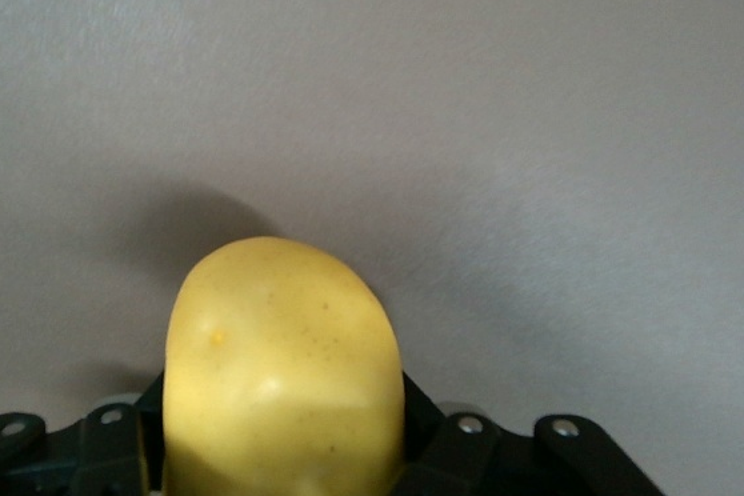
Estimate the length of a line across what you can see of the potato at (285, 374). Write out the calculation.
Physical size ≈ 5.4 cm
Opposite edges: (166, 374), (402, 374)
Apparent size = 402 − 166 = 236 px
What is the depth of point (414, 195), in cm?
15.3
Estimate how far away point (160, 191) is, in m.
0.145
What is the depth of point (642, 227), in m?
0.163
